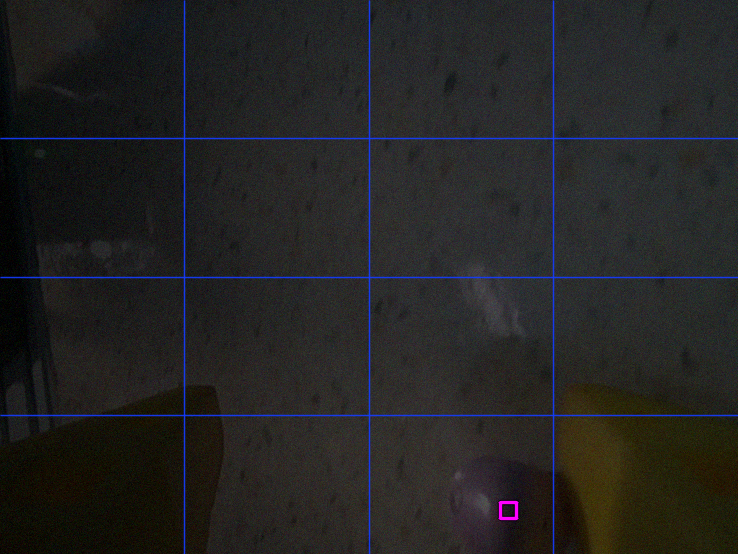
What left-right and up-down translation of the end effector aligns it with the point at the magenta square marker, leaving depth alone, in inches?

right by 0.7 in and down by 0.5 in

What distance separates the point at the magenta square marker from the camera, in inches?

3.6 in

